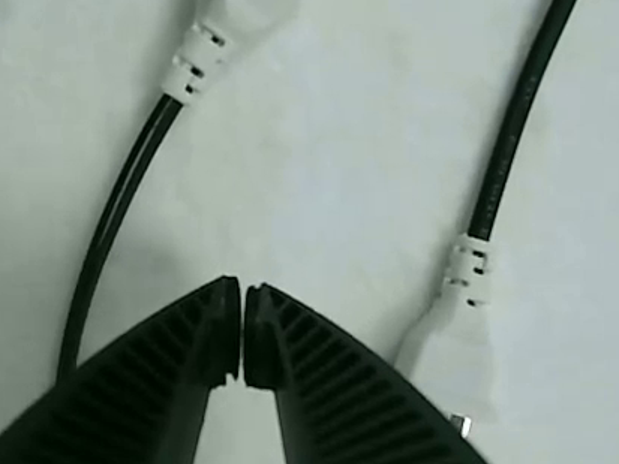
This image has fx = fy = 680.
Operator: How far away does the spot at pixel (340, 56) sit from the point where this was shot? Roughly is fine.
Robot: Roughly 0.16 meters.
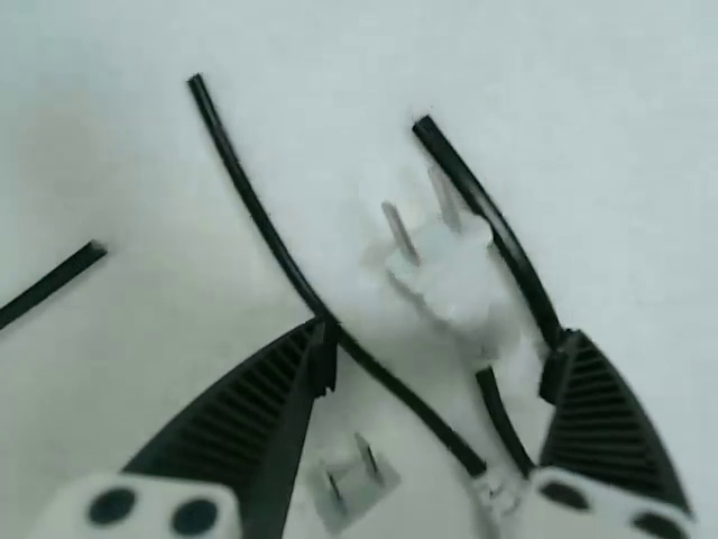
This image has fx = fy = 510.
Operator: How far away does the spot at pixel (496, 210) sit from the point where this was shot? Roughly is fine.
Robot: Roughly 0.13 meters.
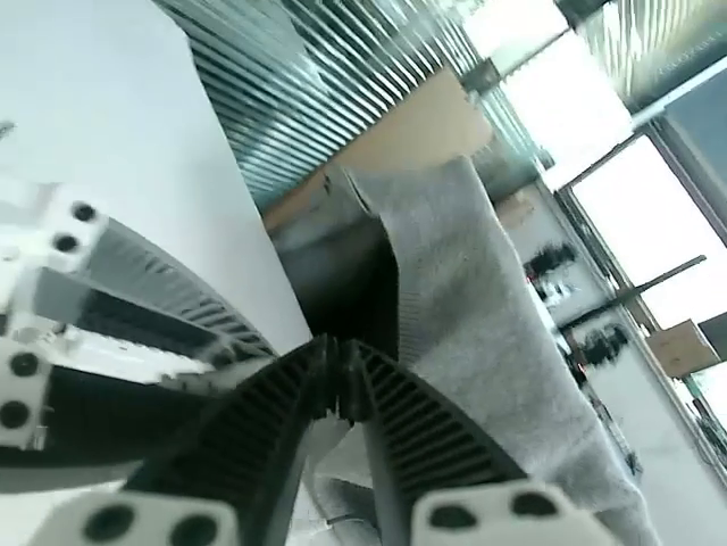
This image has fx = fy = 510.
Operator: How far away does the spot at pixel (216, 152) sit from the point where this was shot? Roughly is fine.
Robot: Roughly 0.68 meters.
